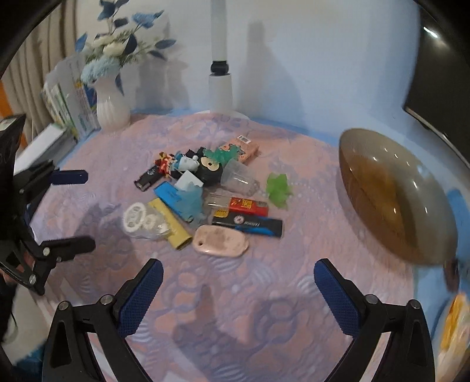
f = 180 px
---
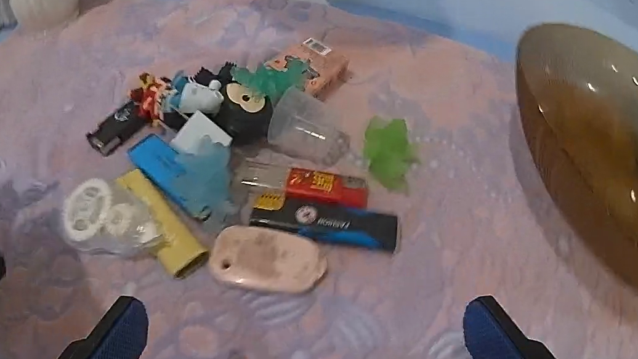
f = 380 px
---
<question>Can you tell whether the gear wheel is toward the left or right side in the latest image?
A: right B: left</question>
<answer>B</answer>
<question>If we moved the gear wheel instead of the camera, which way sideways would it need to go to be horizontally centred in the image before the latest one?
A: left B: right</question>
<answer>B</answer>
